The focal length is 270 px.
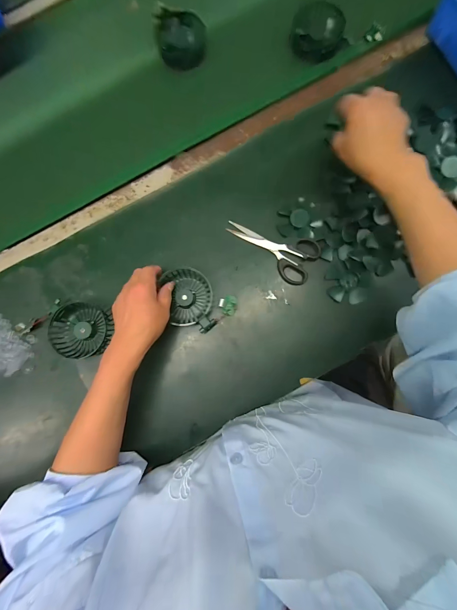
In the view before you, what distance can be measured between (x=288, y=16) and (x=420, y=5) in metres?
0.308

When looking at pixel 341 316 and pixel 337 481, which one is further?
pixel 341 316

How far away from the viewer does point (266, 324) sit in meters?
0.426

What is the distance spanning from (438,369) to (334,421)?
0.121 m

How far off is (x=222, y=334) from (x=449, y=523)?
1.018ft

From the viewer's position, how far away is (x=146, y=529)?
0.260 metres

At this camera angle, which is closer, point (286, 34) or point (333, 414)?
point (333, 414)

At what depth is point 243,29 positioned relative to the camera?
47.4cm

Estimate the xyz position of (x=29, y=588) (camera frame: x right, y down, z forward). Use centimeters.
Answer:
(-18.2, 26.0, 24.5)

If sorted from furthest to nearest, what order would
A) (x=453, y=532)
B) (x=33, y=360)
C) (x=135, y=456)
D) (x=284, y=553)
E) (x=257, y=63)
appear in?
1. (x=257, y=63)
2. (x=33, y=360)
3. (x=135, y=456)
4. (x=284, y=553)
5. (x=453, y=532)

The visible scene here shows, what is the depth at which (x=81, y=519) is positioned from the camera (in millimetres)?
282

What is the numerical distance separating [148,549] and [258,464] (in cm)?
12.3

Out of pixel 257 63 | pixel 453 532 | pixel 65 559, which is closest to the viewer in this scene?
pixel 453 532

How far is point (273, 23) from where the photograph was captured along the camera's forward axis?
465 mm

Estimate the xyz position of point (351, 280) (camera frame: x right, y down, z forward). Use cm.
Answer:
(19.6, -3.9, 42.7)

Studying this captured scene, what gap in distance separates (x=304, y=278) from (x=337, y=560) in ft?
1.085

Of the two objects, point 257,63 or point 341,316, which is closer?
point 341,316

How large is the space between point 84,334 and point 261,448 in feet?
1.048

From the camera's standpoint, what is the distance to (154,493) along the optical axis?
288 millimetres

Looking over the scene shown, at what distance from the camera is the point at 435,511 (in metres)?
0.179

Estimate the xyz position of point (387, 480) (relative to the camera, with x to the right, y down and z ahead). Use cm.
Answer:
(12.3, 13.6, 20.6)

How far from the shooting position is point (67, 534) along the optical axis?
269 millimetres

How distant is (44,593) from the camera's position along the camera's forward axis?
0.237 metres
